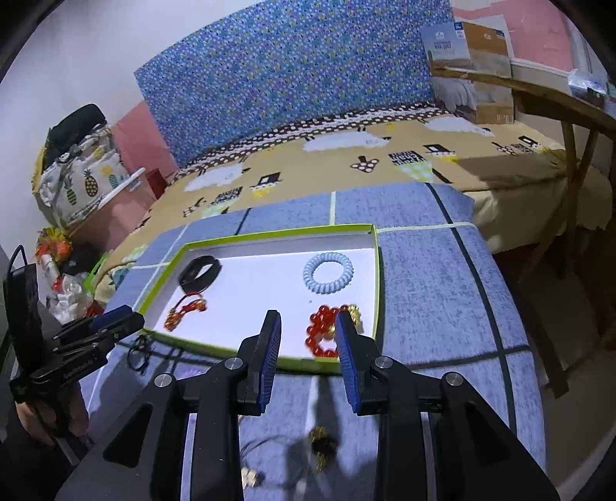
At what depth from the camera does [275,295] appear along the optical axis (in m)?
0.25

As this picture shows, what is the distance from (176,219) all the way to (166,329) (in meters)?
0.54

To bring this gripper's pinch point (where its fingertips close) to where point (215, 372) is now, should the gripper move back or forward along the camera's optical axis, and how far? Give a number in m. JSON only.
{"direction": "back", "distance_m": 0.058}

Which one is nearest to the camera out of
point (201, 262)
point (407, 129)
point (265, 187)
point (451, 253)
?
point (451, 253)

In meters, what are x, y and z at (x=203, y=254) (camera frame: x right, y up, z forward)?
(-0.156, 0.006, 0.334)

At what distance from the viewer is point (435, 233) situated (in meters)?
0.25

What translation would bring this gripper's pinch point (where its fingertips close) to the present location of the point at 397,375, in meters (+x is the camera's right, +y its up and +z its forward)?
(0.030, -0.003, -0.059)

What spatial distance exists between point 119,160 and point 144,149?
0.44 metres

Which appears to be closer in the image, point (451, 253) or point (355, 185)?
point (451, 253)

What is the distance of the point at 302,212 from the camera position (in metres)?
0.36

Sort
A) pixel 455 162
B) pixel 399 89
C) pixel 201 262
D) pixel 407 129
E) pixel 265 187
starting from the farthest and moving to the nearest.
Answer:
pixel 399 89
pixel 407 129
pixel 265 187
pixel 455 162
pixel 201 262

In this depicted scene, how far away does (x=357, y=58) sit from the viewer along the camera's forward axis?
2.977 feet

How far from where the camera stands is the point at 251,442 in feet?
0.46

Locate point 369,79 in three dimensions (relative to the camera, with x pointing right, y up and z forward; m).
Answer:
(0.347, 0.981, 0.991)

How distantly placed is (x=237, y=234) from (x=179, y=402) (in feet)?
1.09

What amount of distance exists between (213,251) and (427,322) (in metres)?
0.29

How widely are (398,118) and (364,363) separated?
122.1 cm

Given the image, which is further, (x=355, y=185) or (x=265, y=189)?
(x=265, y=189)

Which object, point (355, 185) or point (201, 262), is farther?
point (355, 185)

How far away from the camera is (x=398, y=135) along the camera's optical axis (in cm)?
76.8

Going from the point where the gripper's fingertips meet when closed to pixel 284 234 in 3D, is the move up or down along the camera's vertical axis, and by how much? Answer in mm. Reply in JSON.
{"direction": "up", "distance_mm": 66}

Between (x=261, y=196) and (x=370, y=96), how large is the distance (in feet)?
3.23

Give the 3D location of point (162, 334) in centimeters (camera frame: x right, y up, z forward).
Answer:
(-15.2, -8.0, 20.8)

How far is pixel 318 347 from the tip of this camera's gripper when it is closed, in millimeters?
67

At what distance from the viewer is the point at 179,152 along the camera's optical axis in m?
1.29

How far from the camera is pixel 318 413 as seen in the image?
15.1 cm

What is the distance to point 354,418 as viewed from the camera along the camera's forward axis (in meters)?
0.14
